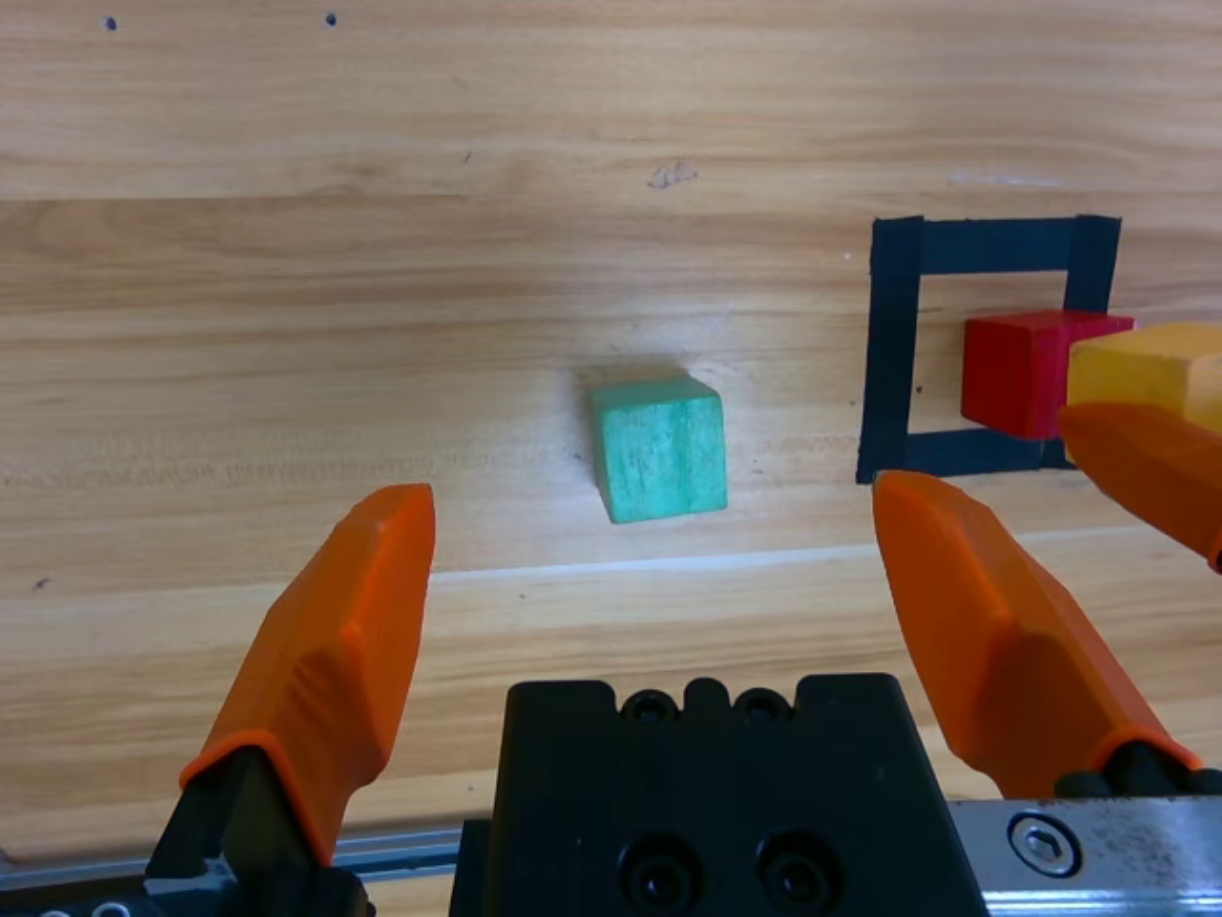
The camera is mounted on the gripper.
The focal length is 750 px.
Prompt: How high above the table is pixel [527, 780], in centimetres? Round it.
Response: 22

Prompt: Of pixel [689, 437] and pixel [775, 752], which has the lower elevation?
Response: pixel [689, 437]

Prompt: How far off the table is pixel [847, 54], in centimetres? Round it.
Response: 0

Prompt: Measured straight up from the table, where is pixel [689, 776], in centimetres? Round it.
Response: 22

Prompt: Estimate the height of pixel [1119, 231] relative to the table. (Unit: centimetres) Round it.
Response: 0

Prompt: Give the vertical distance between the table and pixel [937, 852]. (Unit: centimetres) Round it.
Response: 23

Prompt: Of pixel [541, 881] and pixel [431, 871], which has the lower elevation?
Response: pixel [431, 871]

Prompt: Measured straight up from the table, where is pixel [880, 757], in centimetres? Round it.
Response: 22

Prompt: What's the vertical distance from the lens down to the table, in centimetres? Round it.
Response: 28

